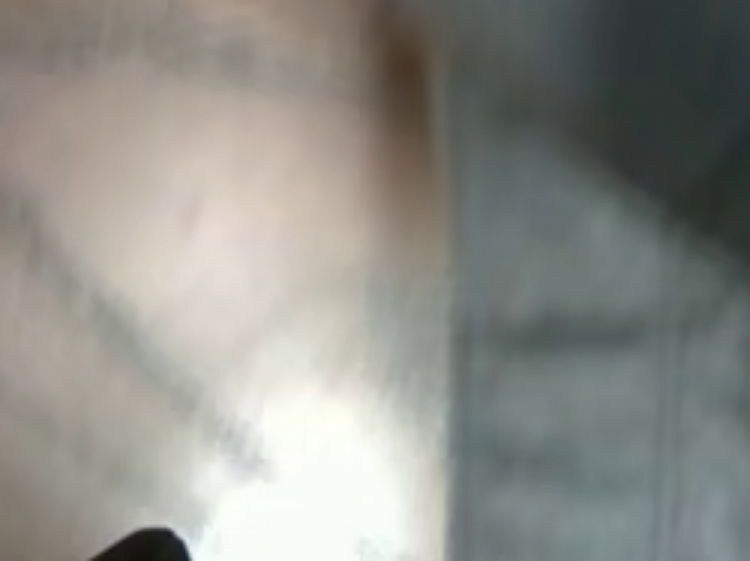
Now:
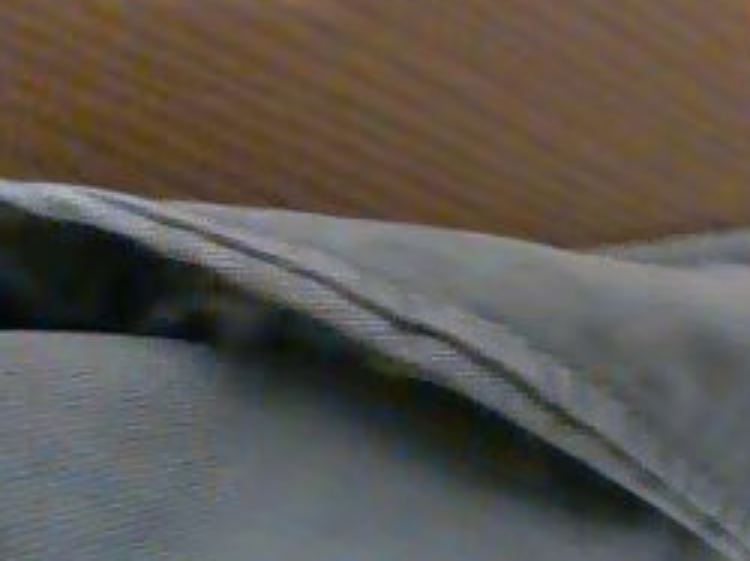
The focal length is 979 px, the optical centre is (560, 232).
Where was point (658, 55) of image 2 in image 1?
out of view
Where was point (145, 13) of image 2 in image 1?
out of view
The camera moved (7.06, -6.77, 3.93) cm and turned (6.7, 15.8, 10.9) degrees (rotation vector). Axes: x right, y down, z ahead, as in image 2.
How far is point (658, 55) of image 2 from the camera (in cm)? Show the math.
In image 1: out of view, so can't triangulate
Depth ≈ 16.0 cm
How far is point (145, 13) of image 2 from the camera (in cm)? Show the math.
In image 1: out of view, so can't triangulate
Depth ≈ 13.0 cm
